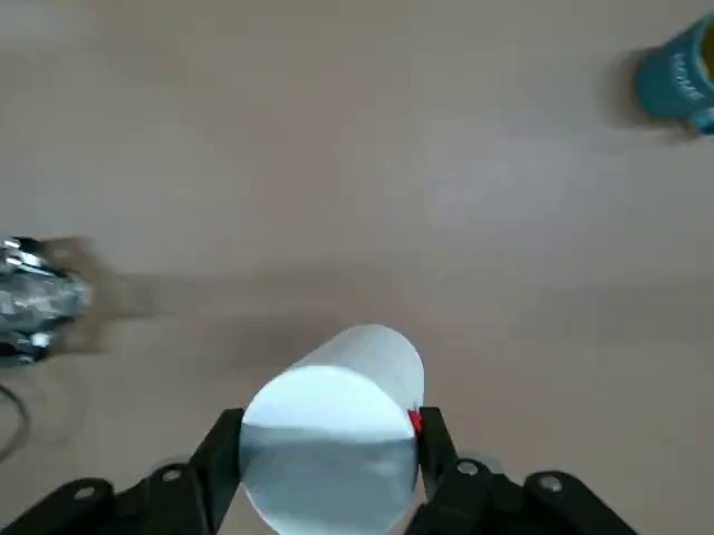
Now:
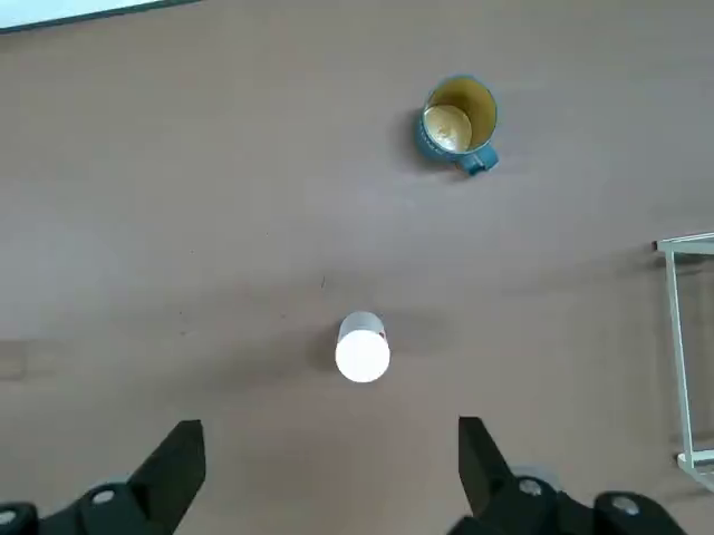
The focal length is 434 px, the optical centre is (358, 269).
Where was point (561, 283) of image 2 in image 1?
out of view
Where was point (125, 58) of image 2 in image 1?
out of view
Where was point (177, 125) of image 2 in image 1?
[352, 45]
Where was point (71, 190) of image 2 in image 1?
[220, 110]
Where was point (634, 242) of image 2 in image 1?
out of view
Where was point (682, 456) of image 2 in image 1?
out of view
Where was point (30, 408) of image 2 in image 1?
[145, 353]
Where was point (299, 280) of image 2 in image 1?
[471, 243]
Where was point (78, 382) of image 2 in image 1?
[200, 331]
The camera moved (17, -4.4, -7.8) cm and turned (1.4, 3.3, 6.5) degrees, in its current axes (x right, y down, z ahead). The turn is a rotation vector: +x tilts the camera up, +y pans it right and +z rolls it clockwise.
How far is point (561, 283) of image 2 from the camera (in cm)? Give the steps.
Same point in image 1: out of view, so can't triangulate
Depth by eye ≈ 56.0 cm
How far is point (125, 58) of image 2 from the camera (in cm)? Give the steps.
Same point in image 1: out of view, so can't triangulate
Depth by eye ≈ 54.3 cm
